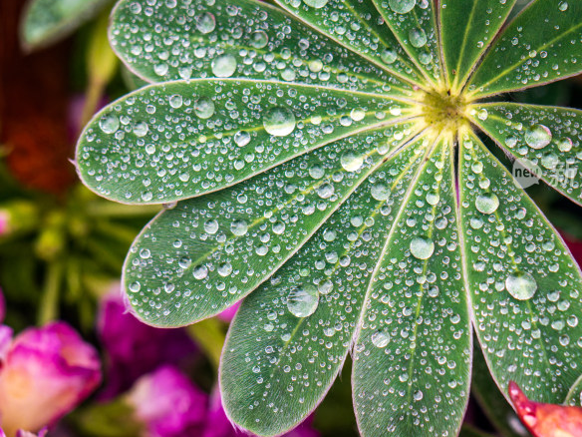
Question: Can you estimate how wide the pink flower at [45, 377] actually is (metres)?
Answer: approximately 0.012 m

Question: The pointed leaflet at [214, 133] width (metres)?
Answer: approximately 0.013 m

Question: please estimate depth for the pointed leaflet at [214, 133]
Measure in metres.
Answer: approximately 0.110 m

